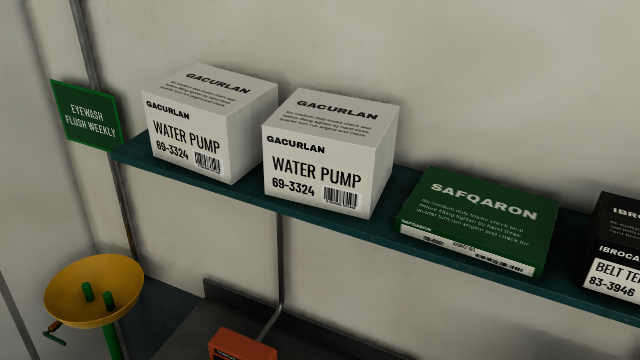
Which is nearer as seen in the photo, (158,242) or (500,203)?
(500,203)

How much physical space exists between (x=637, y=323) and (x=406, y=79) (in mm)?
587

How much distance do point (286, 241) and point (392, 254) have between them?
315 millimetres

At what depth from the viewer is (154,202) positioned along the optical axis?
163.5 centimetres

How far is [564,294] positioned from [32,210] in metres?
1.520

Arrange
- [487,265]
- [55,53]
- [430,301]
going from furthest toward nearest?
[55,53]
[430,301]
[487,265]

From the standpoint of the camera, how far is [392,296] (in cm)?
139.1

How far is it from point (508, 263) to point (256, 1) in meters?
0.731

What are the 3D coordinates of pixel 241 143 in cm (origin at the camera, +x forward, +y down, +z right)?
(105.9, -7.4, -16.0)

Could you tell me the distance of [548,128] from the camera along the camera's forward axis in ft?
3.217

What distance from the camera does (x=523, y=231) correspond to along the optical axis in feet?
3.017

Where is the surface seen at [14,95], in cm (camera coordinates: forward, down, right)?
(147.1, -23.9, -86.5)

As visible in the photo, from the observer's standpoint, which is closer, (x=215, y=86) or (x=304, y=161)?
(x=304, y=161)

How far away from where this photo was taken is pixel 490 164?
1.070m

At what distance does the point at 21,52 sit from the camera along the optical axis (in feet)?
4.778

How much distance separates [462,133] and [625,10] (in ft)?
1.152

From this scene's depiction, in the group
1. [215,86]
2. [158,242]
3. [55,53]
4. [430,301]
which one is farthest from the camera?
[158,242]

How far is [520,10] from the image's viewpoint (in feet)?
2.944

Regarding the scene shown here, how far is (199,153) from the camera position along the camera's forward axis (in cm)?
107.5

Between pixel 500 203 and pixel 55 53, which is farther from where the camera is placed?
pixel 55 53

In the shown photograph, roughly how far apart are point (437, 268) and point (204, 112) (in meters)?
0.674

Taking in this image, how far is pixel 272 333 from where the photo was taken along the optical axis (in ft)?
5.344

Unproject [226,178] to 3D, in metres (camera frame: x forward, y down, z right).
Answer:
(1.071, -0.003, -0.193)
